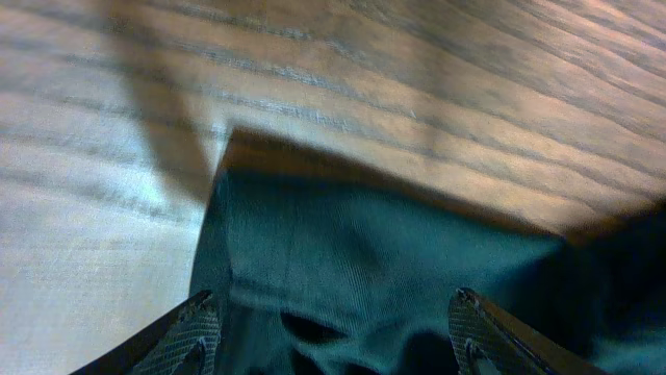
does pixel (74, 303) sit closer to the lens than pixel (213, 309) does
Reply YES or NO. -> NO
does pixel (565, 72) sit closer to the lens than pixel (430, 323) does
Reply YES or NO. -> YES
does pixel (578, 302) sit closer to the lens than pixel (152, 246) does
Reply YES or NO. -> NO
What's the distance to pixel (252, 197) from the camera position? (Unit: cm) -> From the lens, pixel (252, 197) is about 9.8 centimetres away.
Now find how far pixel (252, 197) is from pixel (213, 309). (Unit: cm) -> Pixel (252, 197) lies at a distance from pixel (213, 309) of about 3.4 centimetres.
